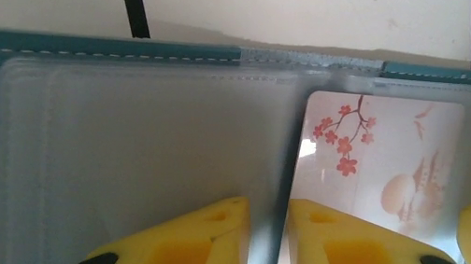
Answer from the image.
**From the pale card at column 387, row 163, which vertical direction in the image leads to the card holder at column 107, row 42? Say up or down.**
Up

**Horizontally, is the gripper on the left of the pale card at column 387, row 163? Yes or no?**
Yes

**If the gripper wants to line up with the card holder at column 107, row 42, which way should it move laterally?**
Left

